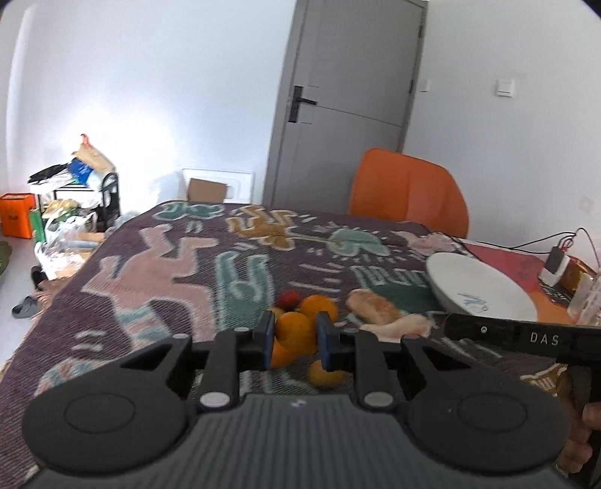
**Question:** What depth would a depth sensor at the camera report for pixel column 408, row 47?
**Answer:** I'd say 1.39 metres.

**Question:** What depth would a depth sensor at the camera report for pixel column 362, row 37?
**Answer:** I'd say 1.34 metres.

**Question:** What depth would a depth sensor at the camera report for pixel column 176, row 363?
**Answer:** I'd say 0.07 metres.

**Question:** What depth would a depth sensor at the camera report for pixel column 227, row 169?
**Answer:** I'd say 1.64 metres.

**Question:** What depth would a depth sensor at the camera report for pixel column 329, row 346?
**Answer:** I'd say 0.10 metres.

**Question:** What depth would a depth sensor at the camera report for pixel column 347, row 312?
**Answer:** I'd say 0.31 metres.

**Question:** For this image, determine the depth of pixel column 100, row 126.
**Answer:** Roughly 1.35 metres from the viewpoint.

